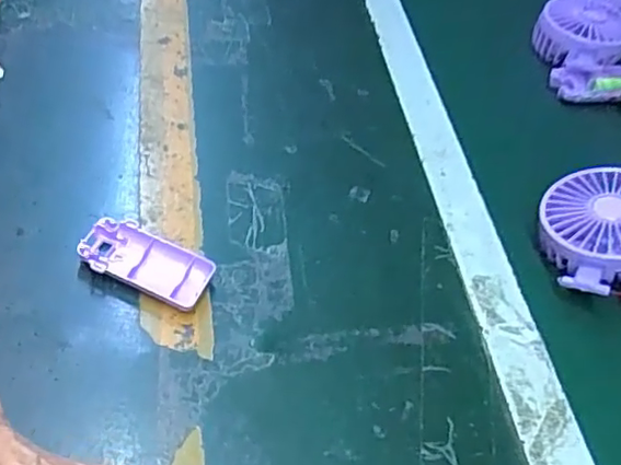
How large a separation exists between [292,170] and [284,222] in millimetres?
63

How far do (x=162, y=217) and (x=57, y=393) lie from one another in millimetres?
166

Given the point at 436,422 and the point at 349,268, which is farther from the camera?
the point at 349,268

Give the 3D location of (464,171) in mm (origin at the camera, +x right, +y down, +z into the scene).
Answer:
(129, -52, 596)

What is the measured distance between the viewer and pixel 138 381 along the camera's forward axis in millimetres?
390

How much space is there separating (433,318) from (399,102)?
251 millimetres

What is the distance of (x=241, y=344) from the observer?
42.7 cm

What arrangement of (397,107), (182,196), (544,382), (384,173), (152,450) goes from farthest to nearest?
(397,107) > (384,173) > (182,196) > (544,382) > (152,450)

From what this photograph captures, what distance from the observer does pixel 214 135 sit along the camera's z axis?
0.560 m

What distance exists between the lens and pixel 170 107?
57.7cm

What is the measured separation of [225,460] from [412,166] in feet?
1.050

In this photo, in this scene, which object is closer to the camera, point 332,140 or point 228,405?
point 228,405

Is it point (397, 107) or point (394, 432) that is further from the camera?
point (397, 107)

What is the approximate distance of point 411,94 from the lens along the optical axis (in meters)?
0.656

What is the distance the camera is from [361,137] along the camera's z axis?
611 mm

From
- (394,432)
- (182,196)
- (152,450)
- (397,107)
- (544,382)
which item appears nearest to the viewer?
(152,450)

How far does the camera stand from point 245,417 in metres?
0.392

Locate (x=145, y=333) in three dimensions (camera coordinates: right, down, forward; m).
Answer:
(-0.112, 0.068, 0.415)

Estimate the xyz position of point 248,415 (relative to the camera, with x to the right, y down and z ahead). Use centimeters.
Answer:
(-4.0, 11.4, 39.3)

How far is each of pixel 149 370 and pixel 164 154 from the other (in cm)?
21.1

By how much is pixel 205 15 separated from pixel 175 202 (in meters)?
0.303

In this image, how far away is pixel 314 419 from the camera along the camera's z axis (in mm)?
405

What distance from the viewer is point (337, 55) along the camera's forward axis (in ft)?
2.284
